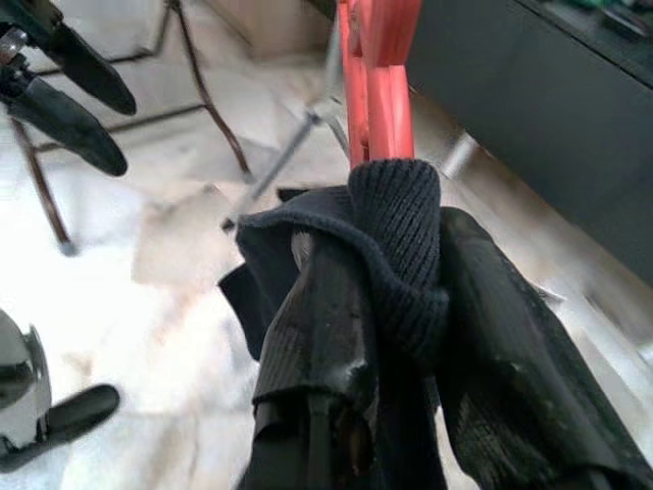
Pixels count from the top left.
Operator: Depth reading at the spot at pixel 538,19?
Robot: 0.804 metres
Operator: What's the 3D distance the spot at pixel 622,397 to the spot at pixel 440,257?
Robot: 1.109 metres
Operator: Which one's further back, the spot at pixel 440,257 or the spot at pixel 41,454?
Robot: the spot at pixel 41,454
